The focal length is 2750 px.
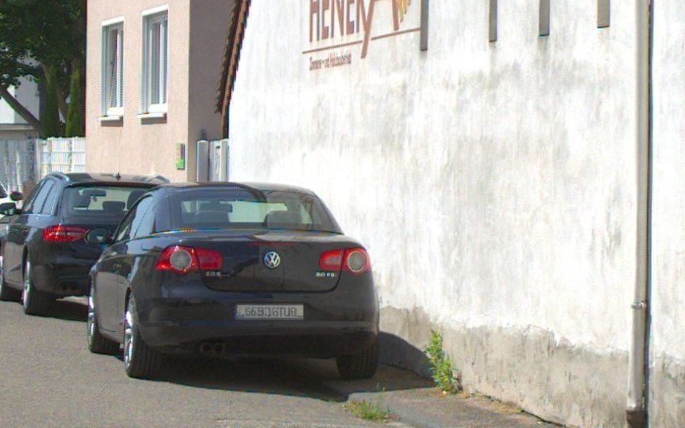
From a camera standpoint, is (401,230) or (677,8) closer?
(677,8)

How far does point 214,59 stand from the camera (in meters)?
34.0

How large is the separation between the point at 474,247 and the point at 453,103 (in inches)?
46.8

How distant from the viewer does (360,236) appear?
19095mm

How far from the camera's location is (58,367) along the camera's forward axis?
19.9 meters

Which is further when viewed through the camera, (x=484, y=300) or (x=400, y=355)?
(x=400, y=355)

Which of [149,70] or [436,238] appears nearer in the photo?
[436,238]

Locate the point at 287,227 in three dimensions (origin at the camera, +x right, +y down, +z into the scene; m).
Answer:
(-0.39, 0.09, 19.24)

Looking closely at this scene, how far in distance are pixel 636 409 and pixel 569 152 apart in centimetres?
193

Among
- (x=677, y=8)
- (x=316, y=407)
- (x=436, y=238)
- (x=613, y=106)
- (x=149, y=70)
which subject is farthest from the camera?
(x=149, y=70)

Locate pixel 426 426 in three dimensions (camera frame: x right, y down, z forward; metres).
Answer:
(0.52, 1.31, 17.08)

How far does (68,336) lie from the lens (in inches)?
931

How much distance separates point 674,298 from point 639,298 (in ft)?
2.02

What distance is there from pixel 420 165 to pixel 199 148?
47.4ft

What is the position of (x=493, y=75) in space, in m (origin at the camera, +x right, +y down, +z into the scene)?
(1.01, -0.92, 18.53)

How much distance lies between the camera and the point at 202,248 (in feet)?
62.5

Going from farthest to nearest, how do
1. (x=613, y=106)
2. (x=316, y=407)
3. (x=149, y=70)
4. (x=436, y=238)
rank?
(x=149, y=70) > (x=436, y=238) > (x=316, y=407) > (x=613, y=106)

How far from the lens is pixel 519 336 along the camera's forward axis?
17.7 metres

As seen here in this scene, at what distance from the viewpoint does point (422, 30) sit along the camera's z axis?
20616 millimetres

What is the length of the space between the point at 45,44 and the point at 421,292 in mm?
33919

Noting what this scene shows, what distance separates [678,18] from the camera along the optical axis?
47.9 ft

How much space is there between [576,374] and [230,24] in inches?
712

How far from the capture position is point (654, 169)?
15.0 meters
